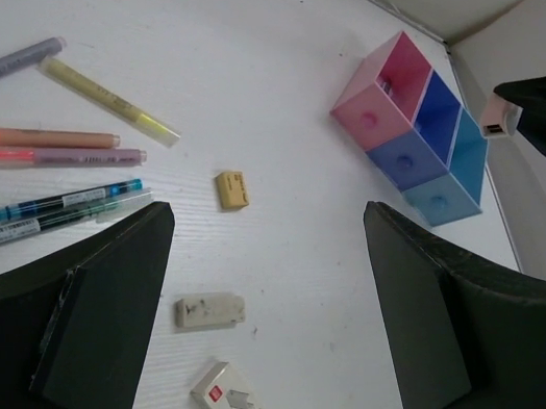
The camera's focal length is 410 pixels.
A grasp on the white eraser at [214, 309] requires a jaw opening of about 24 millimeters.
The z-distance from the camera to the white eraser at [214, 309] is 314 millimeters.
